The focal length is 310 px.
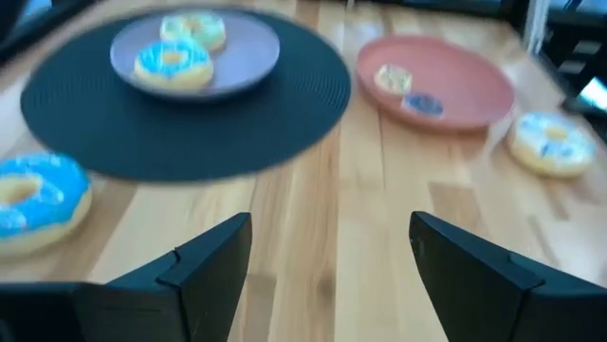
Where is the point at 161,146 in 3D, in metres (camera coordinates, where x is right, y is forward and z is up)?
(-0.141, 0.300, 0.028)

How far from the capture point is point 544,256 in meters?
0.261

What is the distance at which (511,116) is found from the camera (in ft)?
1.287

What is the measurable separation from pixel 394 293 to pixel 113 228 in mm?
228

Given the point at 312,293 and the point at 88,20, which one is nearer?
the point at 312,293

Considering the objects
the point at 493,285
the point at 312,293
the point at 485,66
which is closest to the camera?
the point at 493,285

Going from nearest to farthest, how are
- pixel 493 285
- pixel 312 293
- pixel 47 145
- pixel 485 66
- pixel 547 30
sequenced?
pixel 493 285
pixel 312 293
pixel 47 145
pixel 485 66
pixel 547 30

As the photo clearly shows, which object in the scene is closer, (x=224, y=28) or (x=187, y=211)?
(x=187, y=211)

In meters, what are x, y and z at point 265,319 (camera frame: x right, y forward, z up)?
(-0.028, 0.214, -0.101)

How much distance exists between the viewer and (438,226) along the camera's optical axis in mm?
91

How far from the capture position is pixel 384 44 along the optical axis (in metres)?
0.432

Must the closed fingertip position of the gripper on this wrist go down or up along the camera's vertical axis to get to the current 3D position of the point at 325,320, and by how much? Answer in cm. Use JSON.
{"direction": "down", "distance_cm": 8.4}

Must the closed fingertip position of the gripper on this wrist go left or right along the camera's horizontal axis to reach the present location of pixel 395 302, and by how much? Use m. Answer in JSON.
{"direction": "right", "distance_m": 0.057}

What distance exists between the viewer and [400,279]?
9.39 inches

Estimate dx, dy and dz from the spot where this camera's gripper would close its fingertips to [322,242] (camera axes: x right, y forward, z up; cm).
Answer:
(0.4, 14.4, -3.7)

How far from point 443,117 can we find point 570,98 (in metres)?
0.225

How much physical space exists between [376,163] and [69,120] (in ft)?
1.031

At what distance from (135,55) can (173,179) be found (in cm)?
19.4

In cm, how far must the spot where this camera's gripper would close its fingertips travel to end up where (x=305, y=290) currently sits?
13.7

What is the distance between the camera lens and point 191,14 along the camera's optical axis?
393mm

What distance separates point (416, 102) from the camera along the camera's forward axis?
355 mm

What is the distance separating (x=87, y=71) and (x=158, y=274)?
0.403 metres

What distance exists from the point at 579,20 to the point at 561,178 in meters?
0.490

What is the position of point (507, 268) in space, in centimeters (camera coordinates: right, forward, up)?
(4.3, 6.5, -2.0)

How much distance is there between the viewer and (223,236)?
0.084 m

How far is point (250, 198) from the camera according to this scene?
276mm

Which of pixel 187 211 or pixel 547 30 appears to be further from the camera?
pixel 547 30
